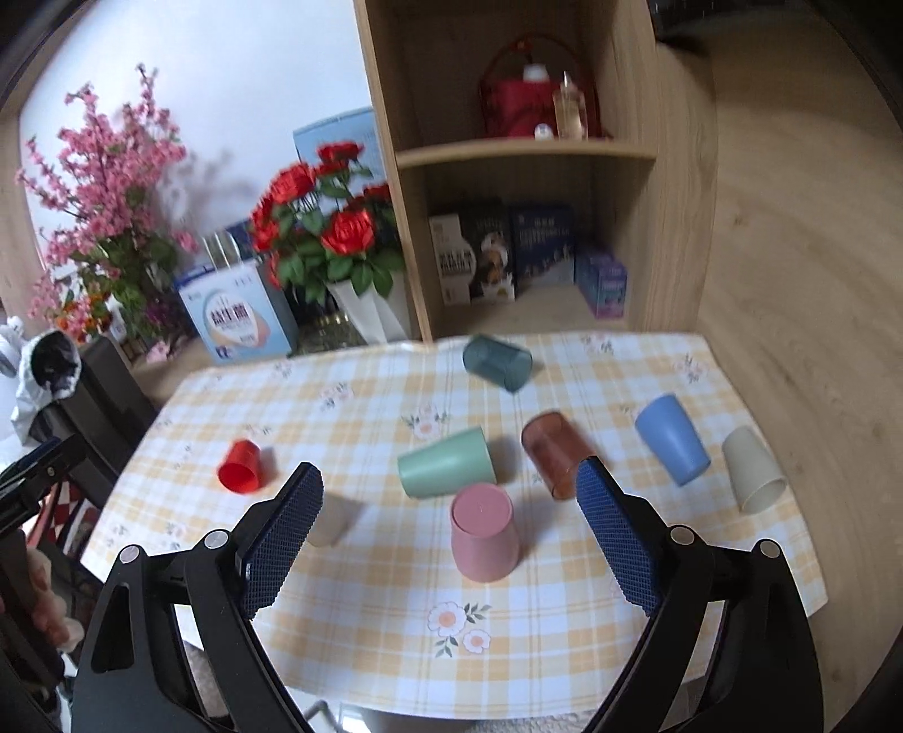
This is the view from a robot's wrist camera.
Q1. If a robot correctly reported which side of the white cup located at (x=331, y=522) the brown translucent cup located at (x=556, y=449) is on, what did it report, left or right? Format: JSON
A1. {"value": "right"}

Q2. Of the two ends of the x-interval covering the white cup located at (x=331, y=522) and the brown translucent cup located at (x=556, y=449), which, right or left, is set by the white cup located at (x=331, y=522)? Format: JSON
A2. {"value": "left"}

Q3. Turn the image a quarter turn anticlockwise: which of the pink cup located at (x=484, y=533) or the teal cup located at (x=506, y=365) is then nearer the left-hand edge? Format: JSON
A3. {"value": "the teal cup"}

Q4. If both were identical tools, which would look smaller to this wrist camera, the teal cup located at (x=506, y=365) or the pink cup located at (x=484, y=533)? Format: JSON
A4. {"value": "the teal cup"}

